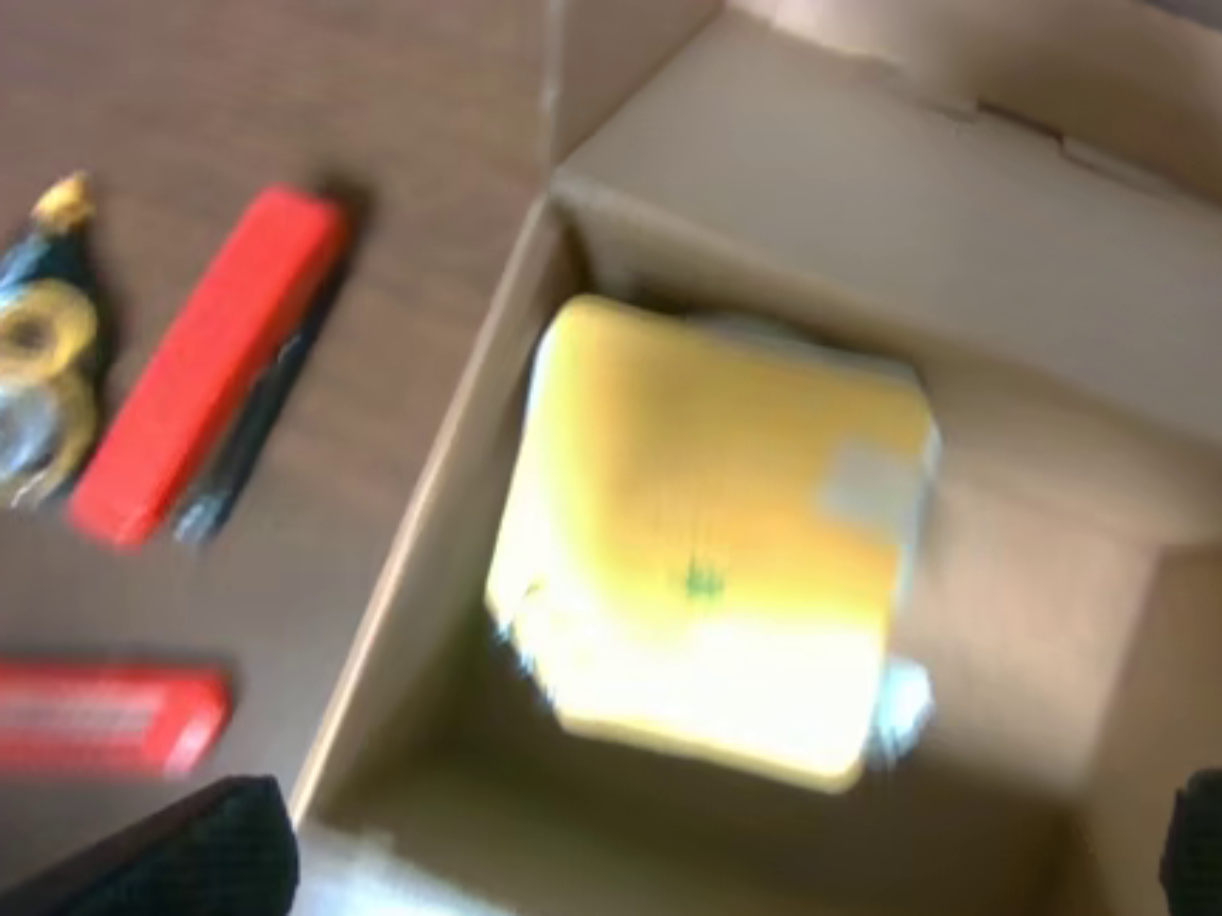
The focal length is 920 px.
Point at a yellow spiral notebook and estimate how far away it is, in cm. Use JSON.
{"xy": [710, 526], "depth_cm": 18.4}
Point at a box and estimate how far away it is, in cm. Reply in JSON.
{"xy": [1056, 199], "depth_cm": 24.2}
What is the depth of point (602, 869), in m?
0.23
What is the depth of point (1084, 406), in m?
0.19
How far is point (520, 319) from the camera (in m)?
0.19
